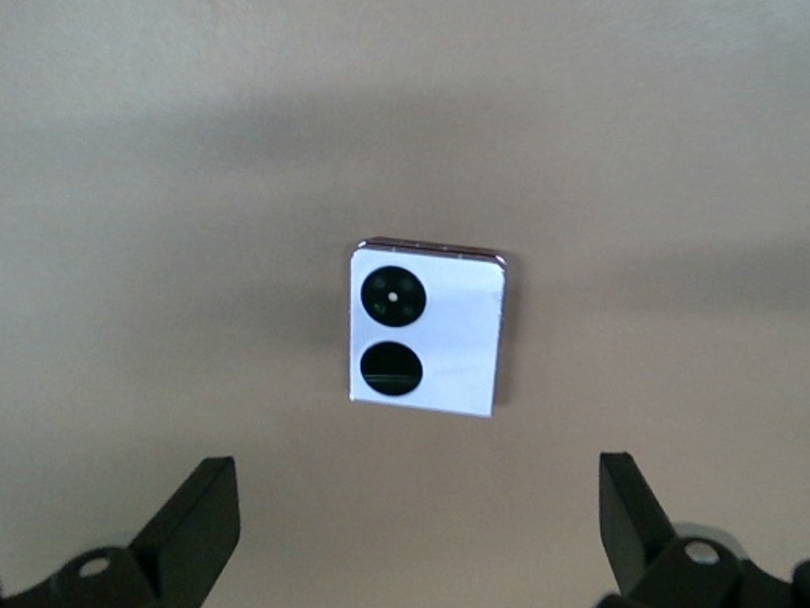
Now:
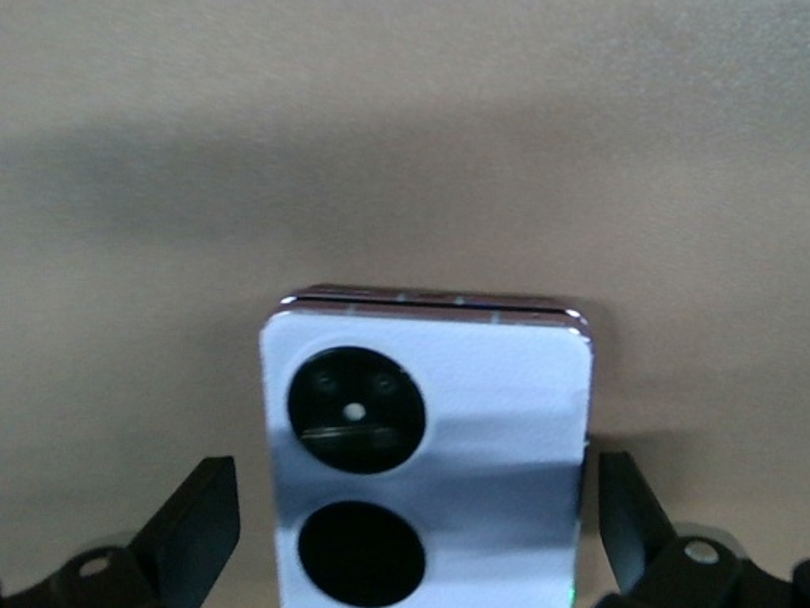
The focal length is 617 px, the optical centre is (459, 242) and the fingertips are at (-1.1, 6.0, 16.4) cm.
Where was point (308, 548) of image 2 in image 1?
[365, 364]
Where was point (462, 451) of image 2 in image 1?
[442, 317]
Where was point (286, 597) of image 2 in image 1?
[352, 390]
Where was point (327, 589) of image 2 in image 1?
[373, 386]
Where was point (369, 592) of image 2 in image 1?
[393, 388]
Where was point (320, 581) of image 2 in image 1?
[369, 382]
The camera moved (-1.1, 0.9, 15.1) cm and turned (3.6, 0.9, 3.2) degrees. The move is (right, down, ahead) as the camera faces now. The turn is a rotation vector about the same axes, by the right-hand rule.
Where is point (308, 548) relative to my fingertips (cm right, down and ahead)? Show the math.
In image 1: (365, 364)
Lens distortion: small
With the camera's turn undone = (365, 364) rotated by (-3.6, -0.9, -3.2) degrees = (362, 411)
Shift in y = 411 - 548 = -137 px
Pixels from centre = 411 - 242 = 169 px
Depth = (focal length * move down - pixels from centre * move ahead) / shift = (617 * 0.9 - 169 * 15.1) / (-137) = (555.3 - 2551.9) / (-137) = -1996.6 / (-137) = 14.6 cm
Right of the camera = (x - centre x) * depth / focal length = (308 - 459) * 14.6 / 617 = -3.6 cm
Down from the camera = (y - centre y) * depth / focal length = (548 - 242) * 14.6 / 617 = 7.2 cm
From the fingertips = (right, down, depth) - fingertips = (-3.6, 7.2, 14.6) - (-1.1, 6.0, 16.4) = (-2.5, 1.2, -1.8) cm
Between the fingers? maybe
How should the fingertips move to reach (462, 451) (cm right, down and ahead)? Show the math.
In image 1: (442, 317)
Lens distortion: small
With the camera's turn undone = (442, 317) rotated by (-3.6, -0.9, -3.2) degrees = (437, 358)
Shift in y = 358 - 451 = -93 px
Pixels from centre = 358 - 242 = 116 px
Depth = (focal length * move down - pixels from centre * move ahead) / shift = (617 * 0.9 - 116 * 15.1) / (-93) = (555.3 - 1751.6) / (-93) = -1196.3 / (-93) = 12.9 cm
Right of the camera = (x - centre x) * depth / focal length = (462 - 459) * 12.9 / 617 = 0.1 cm
Down from the camera = (y - centre y) * depth / focal length = (451 - 242) * 12.9 / 617 = 4.4 cm
From the fingertips = (right, down, depth) - fingertips = (0.1, 4.4, 12.9) - (-1.1, 6.0, 16.4) = (1.2, -1.6, -3.5) cm
Between the fingers? no
